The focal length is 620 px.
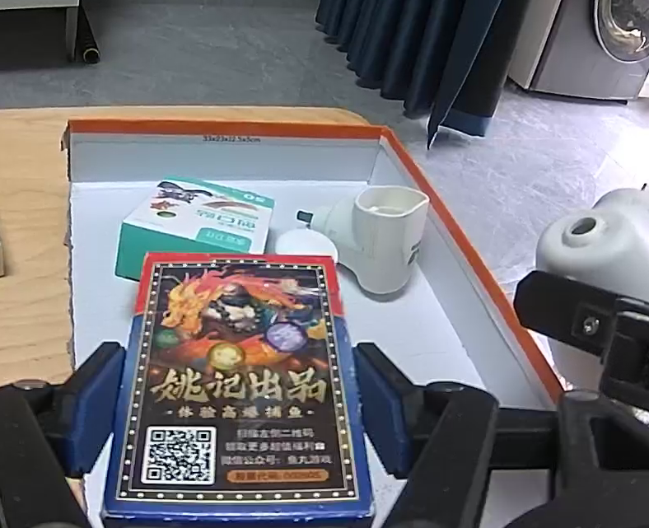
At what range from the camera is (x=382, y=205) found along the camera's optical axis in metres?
0.38

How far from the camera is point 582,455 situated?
7.6 centimetres

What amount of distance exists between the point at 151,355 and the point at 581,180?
1507 mm

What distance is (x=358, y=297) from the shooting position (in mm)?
375

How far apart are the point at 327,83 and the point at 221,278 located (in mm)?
1424

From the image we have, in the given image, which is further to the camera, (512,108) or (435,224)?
(512,108)

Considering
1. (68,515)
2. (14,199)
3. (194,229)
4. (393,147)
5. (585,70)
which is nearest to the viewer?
(68,515)

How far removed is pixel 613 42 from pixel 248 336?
6.355 feet

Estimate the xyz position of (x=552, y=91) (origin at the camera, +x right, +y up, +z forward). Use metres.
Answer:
(0.727, 0.520, 1.781)

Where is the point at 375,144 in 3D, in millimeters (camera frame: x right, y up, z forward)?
(39, 88, 451)

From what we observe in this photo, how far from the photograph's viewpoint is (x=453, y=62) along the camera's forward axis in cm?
122.9

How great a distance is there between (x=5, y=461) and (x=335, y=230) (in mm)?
306

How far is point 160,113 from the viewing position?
19.00 inches

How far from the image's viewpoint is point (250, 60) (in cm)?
149.6

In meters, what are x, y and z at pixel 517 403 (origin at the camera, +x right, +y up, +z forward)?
(0.107, -0.077, 0.320)

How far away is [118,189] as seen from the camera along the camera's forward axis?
39.4cm

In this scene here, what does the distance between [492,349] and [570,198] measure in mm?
1143

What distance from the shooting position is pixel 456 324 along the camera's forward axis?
37.3 cm

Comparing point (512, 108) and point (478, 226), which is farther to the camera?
point (512, 108)

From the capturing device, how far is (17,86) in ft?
3.81

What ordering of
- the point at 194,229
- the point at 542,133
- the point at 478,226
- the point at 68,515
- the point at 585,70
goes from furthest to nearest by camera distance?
the point at 585,70 → the point at 542,133 → the point at 478,226 → the point at 194,229 → the point at 68,515

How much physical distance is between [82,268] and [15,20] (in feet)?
4.54

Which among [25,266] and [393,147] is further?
[393,147]
